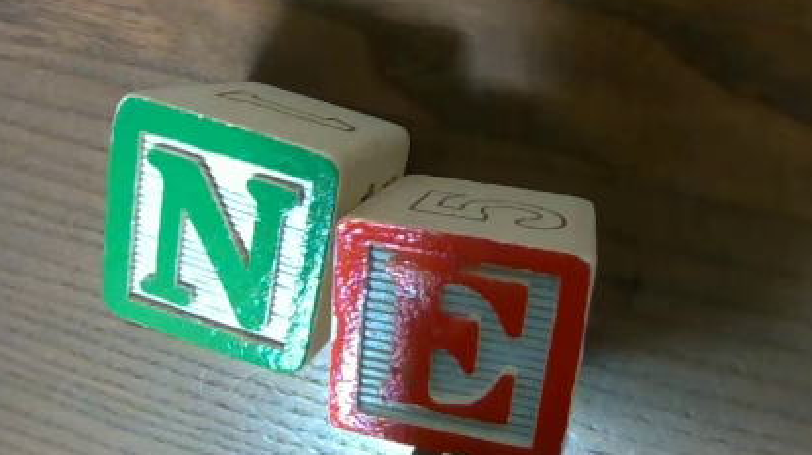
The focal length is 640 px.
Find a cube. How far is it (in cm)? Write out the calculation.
Location: (463, 253)
Opposite edges: (336, 302), (582, 339)
Apparent size = √((582 - 336)² + (339 - 302)²) = 249 px
True size ≈ 2.9 cm
Distance = focal length · true size / apparent size = 640 · 2.9 / 249 = 7.5 cm
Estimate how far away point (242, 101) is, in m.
0.09
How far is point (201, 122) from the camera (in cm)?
7.4
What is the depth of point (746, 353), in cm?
9.8
